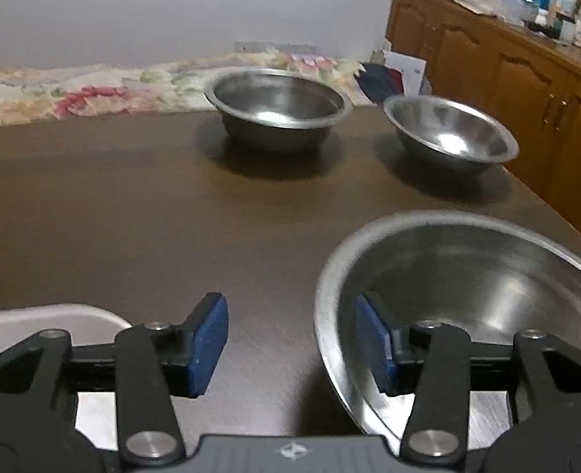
What's the depth of the spot at pixel (x=4, y=174) in this frame?
Answer: 333 mm.
Can you see the floral cover? Answer yes or no.
Answer: Yes.
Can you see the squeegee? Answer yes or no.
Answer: No.
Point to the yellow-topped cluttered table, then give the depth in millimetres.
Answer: I don't see the yellow-topped cluttered table anywhere in the frame.
what's the real distance the dark wooden table at (x=35, y=210) to the spot at pixel (x=558, y=308)
Answer: 336 mm.
Do you see a large steel bowl anywhere? Answer yes or no.
Answer: Yes.
camera to the spot at pixel (x=431, y=256) distance pls
Answer: 239 mm.
